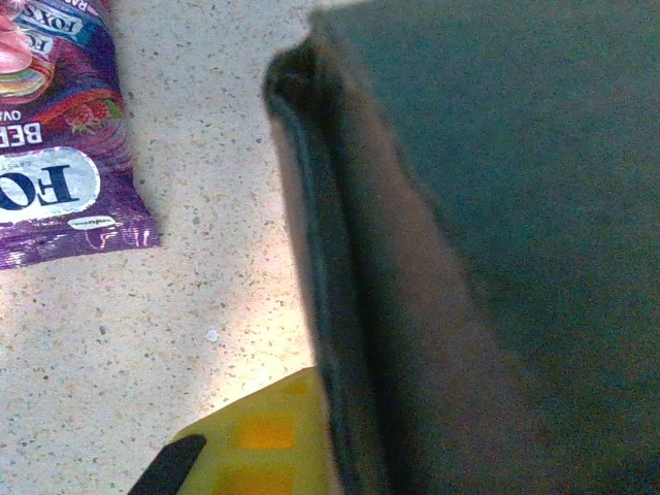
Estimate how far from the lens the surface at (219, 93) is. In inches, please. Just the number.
9.7
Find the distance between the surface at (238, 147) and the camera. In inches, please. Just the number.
9.8
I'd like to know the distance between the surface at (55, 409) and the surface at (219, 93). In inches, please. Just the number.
8.4
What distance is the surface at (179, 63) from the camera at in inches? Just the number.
9.6
